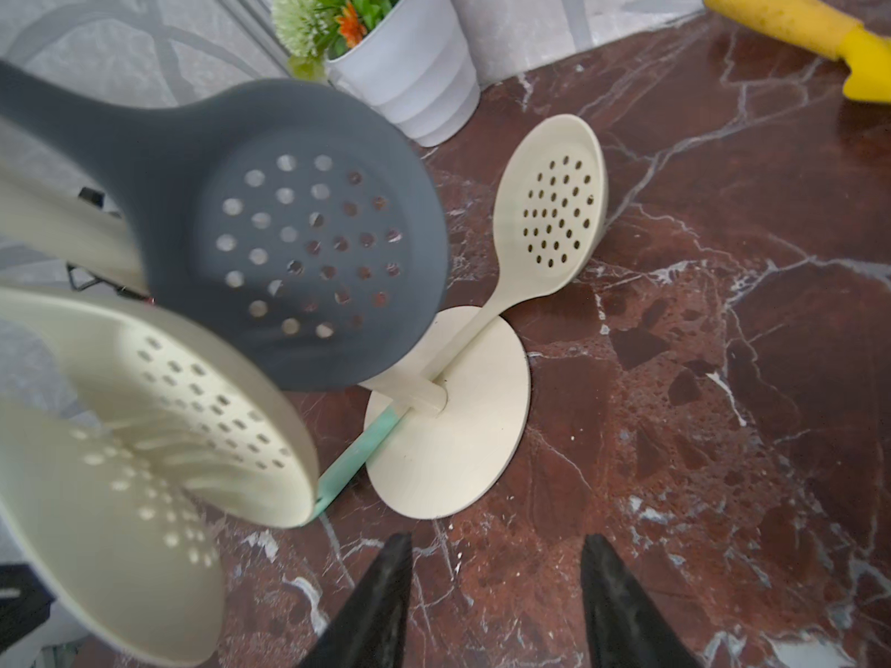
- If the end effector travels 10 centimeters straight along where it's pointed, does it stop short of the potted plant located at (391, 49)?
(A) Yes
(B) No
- A
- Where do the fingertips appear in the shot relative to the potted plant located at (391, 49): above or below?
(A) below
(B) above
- A
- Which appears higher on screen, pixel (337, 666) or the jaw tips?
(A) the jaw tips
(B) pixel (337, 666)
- A
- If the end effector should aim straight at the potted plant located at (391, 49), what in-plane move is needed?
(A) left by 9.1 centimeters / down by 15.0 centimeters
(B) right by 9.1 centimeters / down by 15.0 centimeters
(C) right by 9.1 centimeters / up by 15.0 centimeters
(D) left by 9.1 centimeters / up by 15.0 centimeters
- D
